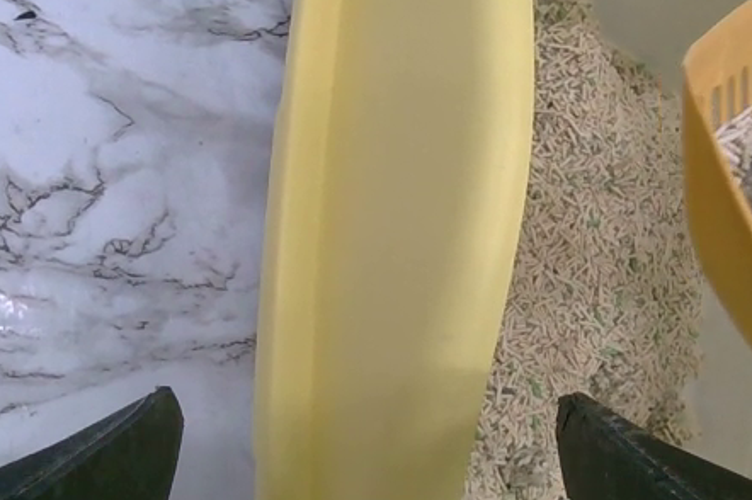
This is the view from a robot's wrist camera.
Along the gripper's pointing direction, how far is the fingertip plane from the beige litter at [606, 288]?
Roughly 14.3 cm ahead of the tips.

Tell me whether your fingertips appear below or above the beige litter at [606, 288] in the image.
In the image, the fingertips are below the beige litter at [606, 288].

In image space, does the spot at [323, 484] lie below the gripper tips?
Yep.

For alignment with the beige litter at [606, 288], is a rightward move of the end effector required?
yep

